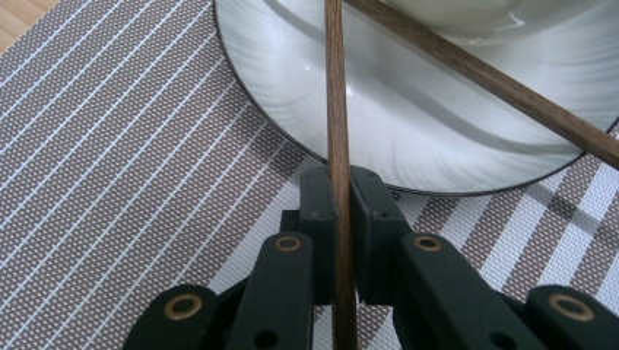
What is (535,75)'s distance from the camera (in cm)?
14.6

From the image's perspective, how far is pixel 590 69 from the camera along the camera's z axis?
0.14 m

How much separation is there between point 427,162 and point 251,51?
0.09 m

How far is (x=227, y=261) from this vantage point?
13.5 cm

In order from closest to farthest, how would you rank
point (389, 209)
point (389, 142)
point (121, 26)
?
point (389, 209) < point (389, 142) < point (121, 26)

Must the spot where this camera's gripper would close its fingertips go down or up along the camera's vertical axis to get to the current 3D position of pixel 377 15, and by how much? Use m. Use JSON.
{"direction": "up", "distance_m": 0.068}

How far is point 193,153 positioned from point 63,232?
0.213ft

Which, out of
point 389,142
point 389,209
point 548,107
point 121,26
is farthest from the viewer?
point 121,26

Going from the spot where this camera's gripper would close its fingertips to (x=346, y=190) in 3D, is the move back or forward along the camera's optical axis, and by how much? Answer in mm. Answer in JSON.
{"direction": "back", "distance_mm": 20}

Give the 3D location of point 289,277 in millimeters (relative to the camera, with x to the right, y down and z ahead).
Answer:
(-4, 20, 60)

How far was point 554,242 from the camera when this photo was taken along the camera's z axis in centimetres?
13.8

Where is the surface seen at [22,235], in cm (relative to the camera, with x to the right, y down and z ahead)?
(-12.5, 2.7, 13.7)

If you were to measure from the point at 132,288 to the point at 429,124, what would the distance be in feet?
0.48

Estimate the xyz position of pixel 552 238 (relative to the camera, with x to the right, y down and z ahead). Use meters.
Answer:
(0.107, 0.028, 0.138)

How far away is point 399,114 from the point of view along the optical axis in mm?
143

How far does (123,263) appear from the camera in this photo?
135 millimetres

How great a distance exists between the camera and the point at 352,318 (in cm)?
8.2

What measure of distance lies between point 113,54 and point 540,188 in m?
0.21

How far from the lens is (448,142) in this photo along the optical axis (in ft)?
0.46

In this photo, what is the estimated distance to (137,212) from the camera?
0.14 metres

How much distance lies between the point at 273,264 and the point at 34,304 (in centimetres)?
13.1

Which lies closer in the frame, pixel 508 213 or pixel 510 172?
pixel 510 172

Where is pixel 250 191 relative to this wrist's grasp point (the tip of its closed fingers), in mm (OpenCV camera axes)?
(-35, 1, 30)

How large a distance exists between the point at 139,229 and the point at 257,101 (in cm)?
7.8

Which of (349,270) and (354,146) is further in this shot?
(354,146)

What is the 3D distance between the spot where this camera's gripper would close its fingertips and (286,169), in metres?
0.04

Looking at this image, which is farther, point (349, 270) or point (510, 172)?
point (510, 172)
